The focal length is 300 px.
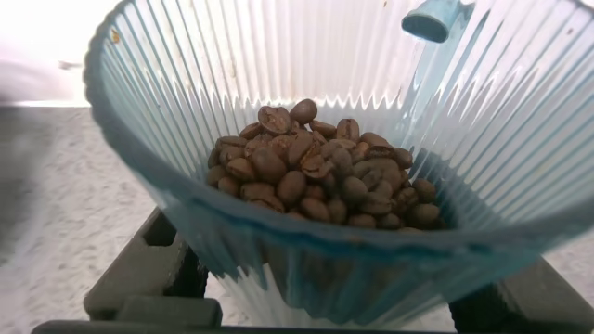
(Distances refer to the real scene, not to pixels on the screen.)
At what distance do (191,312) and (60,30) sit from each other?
0.25 meters

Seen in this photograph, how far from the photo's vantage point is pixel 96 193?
0.709 feet

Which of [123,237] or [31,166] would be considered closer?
[123,237]

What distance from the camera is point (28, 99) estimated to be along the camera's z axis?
26.2cm

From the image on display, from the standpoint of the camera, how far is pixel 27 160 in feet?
0.76

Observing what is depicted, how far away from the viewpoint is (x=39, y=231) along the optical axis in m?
0.20

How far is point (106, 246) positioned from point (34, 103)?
0.555 ft

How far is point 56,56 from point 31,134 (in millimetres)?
69

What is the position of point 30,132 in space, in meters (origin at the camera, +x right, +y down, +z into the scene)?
(-0.219, -0.032, 0.247)

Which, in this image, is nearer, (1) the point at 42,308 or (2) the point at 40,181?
(1) the point at 42,308

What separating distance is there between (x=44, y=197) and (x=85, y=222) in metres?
0.04

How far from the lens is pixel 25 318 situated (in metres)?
0.17

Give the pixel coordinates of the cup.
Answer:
[483,159]

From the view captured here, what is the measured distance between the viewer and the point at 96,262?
187 mm

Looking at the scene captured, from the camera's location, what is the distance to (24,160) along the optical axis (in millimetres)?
230

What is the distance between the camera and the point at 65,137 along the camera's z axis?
245 millimetres

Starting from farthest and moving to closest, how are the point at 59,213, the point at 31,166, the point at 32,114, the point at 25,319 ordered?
the point at 32,114 → the point at 31,166 → the point at 59,213 → the point at 25,319

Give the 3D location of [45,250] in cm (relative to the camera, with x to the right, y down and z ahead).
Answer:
(-15.9, 5.1, 19.0)
